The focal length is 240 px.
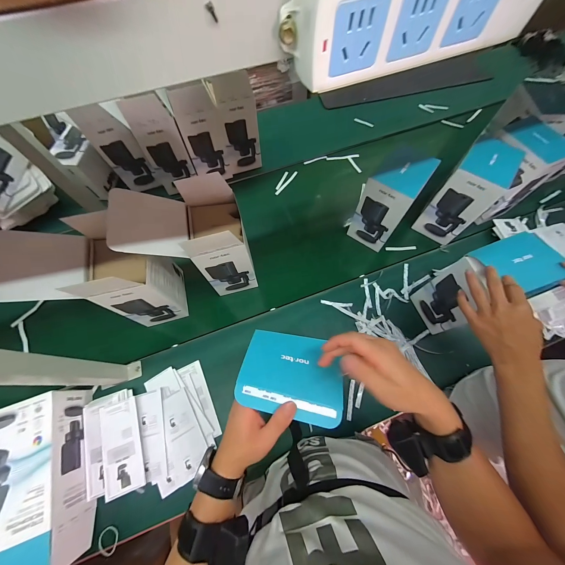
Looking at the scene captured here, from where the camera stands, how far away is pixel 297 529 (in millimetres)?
290

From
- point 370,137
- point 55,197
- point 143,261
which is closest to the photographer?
point 143,261

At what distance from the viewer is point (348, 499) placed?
0.990ft

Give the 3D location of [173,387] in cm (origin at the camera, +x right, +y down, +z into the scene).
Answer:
(-27.1, 26.2, 59.3)

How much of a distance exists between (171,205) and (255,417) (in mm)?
445

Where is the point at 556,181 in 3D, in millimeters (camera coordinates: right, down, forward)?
(997, -369, 866)

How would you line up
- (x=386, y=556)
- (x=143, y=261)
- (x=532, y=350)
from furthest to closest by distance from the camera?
(x=143, y=261), (x=532, y=350), (x=386, y=556)

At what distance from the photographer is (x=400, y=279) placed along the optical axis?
70.1 centimetres

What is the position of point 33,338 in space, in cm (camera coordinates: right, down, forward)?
(-70.8, 15.9, 67.7)

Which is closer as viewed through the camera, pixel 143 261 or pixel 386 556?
pixel 386 556

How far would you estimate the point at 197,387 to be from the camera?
596 mm

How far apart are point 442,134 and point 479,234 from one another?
22.29 inches

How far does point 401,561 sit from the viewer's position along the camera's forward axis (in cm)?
23.1

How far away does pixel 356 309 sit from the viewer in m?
0.66

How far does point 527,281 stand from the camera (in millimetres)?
484

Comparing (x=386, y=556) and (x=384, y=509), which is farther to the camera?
(x=384, y=509)

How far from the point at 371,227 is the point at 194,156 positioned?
59.2cm

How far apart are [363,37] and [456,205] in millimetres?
645

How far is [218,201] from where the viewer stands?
0.55 meters

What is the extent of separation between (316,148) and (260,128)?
10.69 inches

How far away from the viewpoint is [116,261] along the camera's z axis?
0.49m

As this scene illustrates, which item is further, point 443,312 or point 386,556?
point 443,312

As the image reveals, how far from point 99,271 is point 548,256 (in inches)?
34.38
